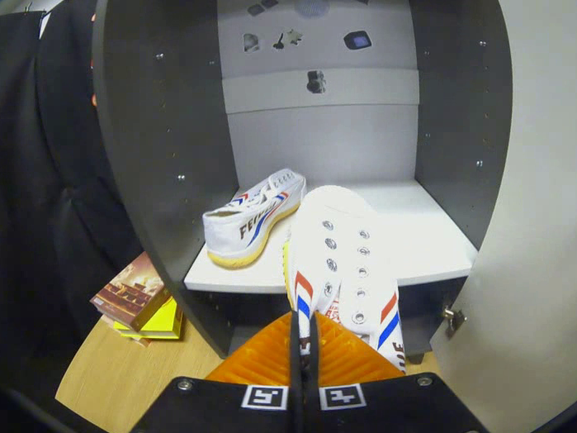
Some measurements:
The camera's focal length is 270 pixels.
[request] Give the 3D distance separating the cabinet shelf at [431, 242] and point [355, 30].
(A) 7.4 inches
(B) 15.1 inches
[reply] B
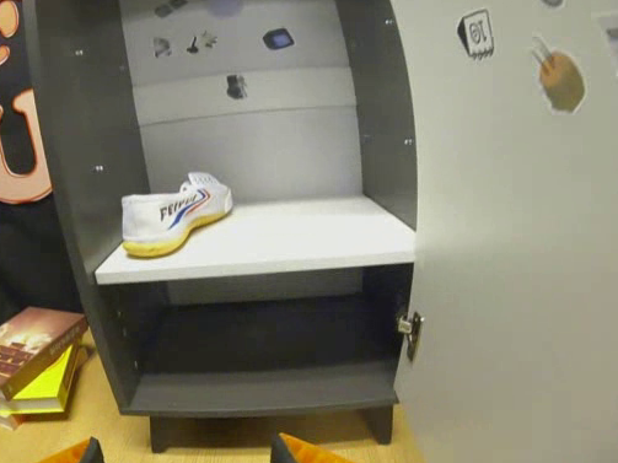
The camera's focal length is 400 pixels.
[request] Give the 3D distance separating the wooden table at [154, 459] and the dark grey shoe cabinet at [80, 128].
(A) 18.4 inches
(B) 4.4 inches
(C) 37.6 inches
(D) 9.0 inches
[reply] A
